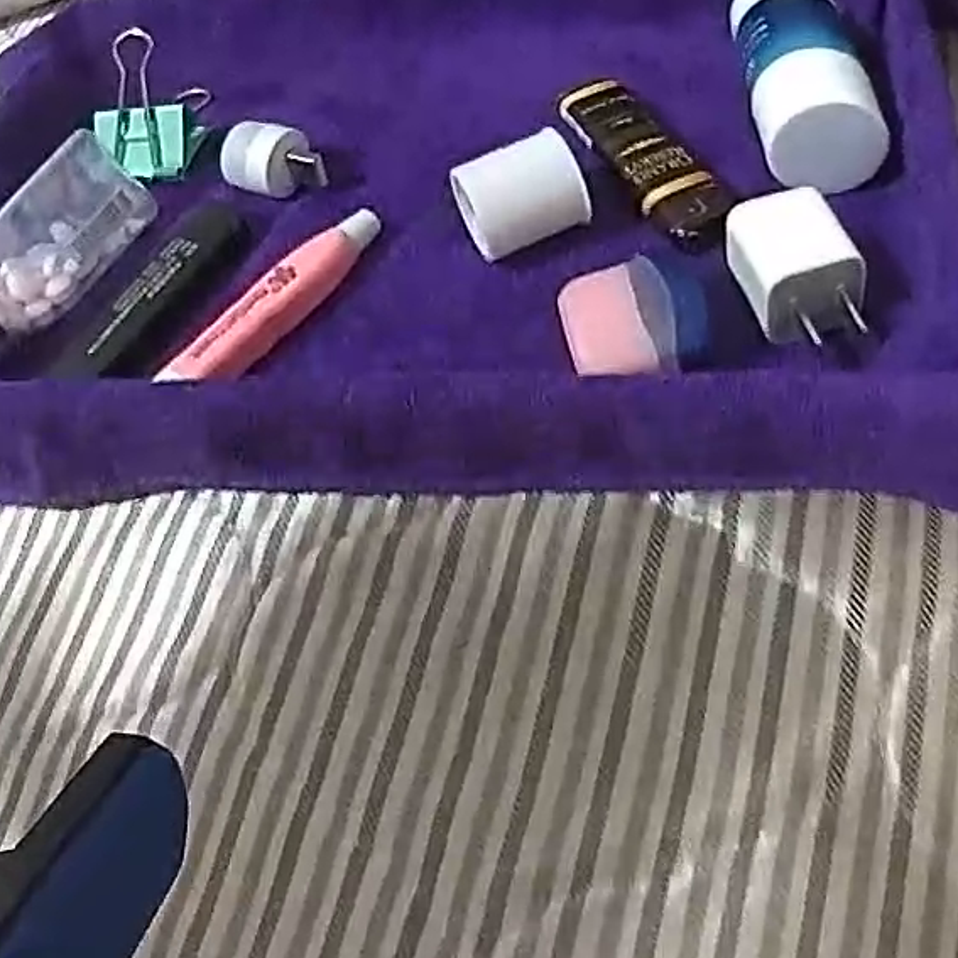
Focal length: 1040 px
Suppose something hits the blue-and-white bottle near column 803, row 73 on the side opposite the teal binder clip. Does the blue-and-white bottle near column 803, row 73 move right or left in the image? Left.
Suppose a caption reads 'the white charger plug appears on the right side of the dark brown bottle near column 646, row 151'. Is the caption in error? No.
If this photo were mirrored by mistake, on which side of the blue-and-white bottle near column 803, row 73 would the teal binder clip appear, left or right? Right.
